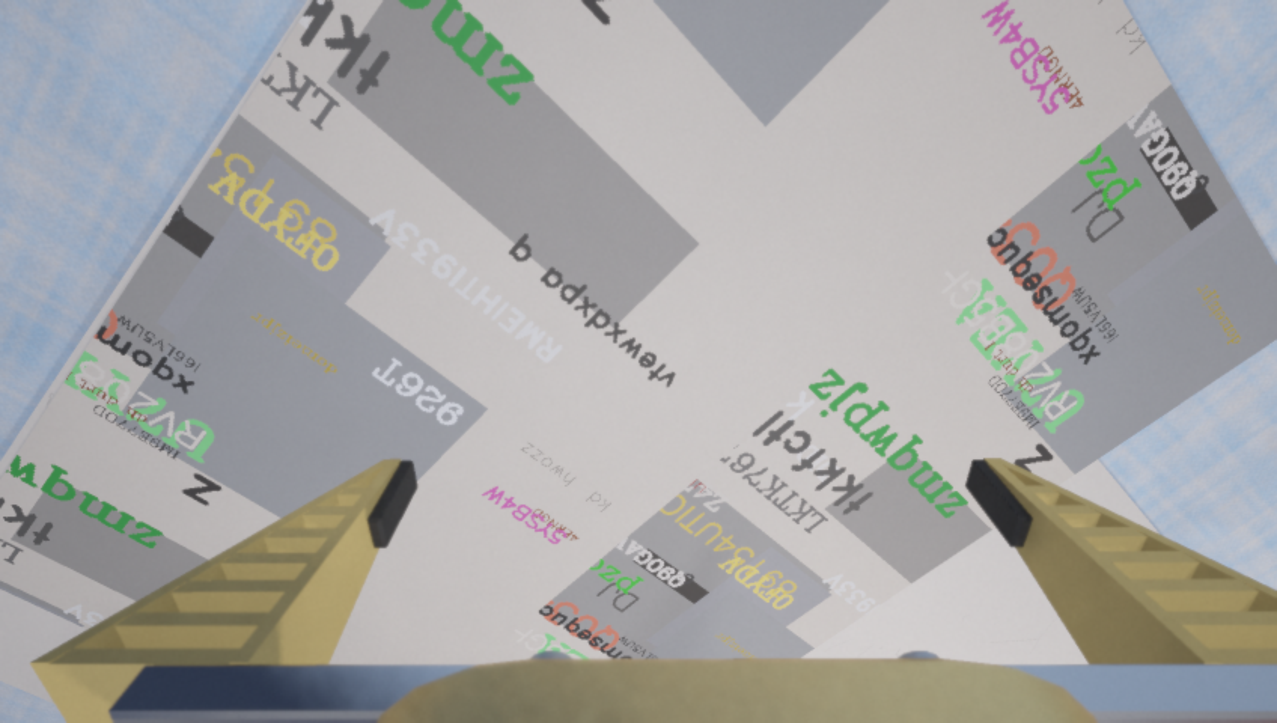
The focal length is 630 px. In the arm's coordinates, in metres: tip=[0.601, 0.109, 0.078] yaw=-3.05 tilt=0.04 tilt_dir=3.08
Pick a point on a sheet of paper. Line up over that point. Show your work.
Sheet of paper: pixel (645, 314)
Where the gripper would land: (669, 350)
Error right in the image ~ -0.006 m
Error up in the image ~ 0.010 m
Image right, in the arm's axes = (cos(yaw), sin(yaw)) = (cos(-3.05), sin(-3.05)) = (-0.996, -0.091)
Image up, in the arm's axes = (-sin(yaw), cos(yaw)) = (0.091, -0.996)
Move = error right * image right + error up * image up = -0.006 * (-0.996, -0.091) + 0.010 * (0.091, -0.996) = (0.007, -0.009) m
Target = tip + move = (0.601, 0.109) + (0.007, -0.009) = (0.608, 0.100) m
Distance to move = sqrt(0.007**2 + (-0.009)**2) = 0.011 m
Lined up to begin with (within 0.02 m)? 0.011 < 0.02, so yes
